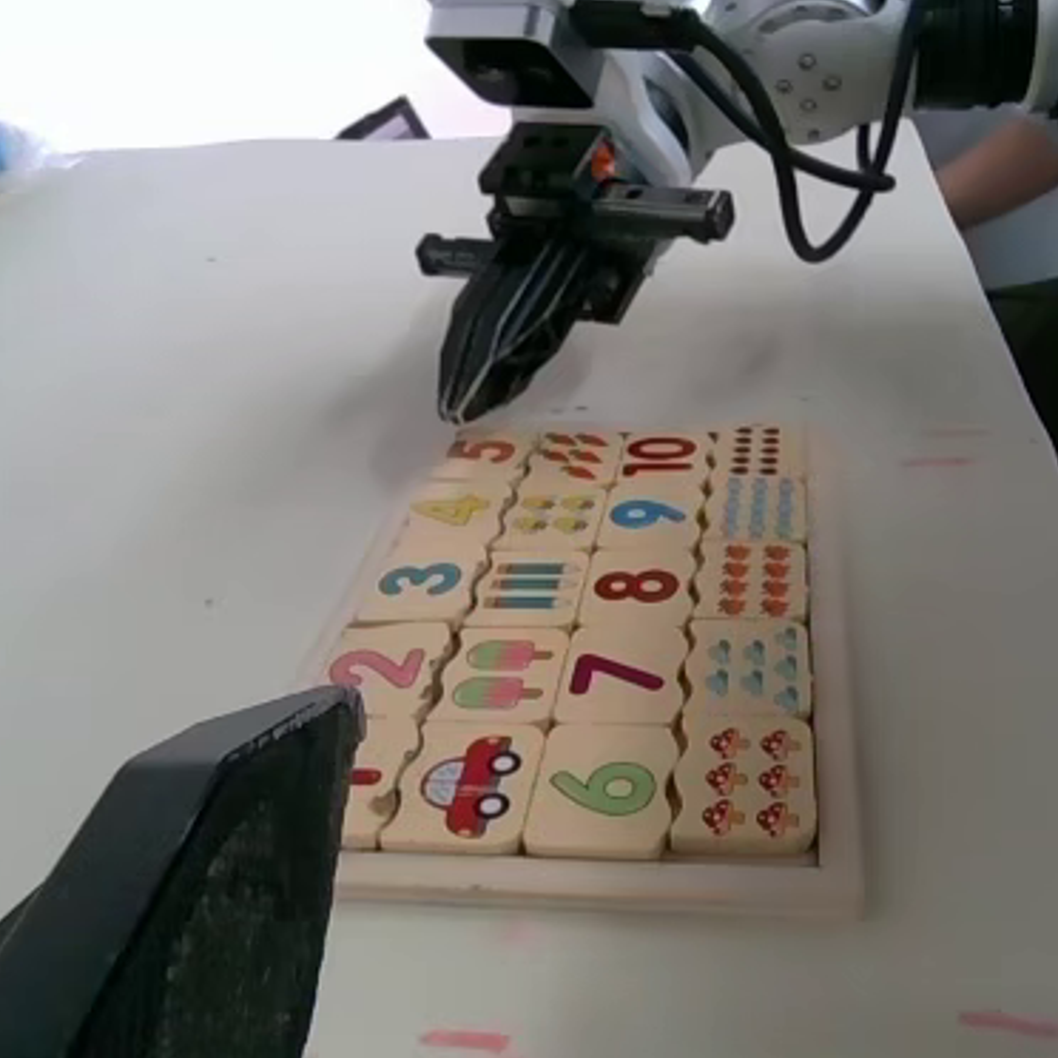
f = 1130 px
From where the picture was taken, the board is about 27.7 cm away.
To grasp the tile seen at column 601, row 789, the gripper must open about 2.6 cm.
The distance between the lens and the tile seen at column 601, row 789 is 22.7 cm.
Between the tile seen at column 601, row 789 and the board seen at column 595, row 615, the distance is 6.1 cm.
